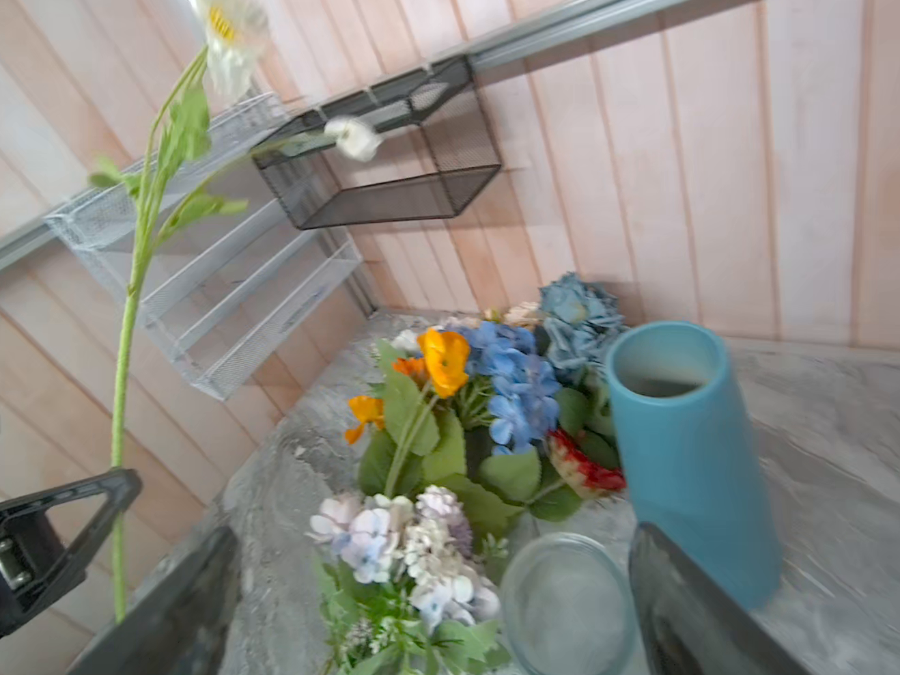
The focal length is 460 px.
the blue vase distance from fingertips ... 26.1 centimetres.
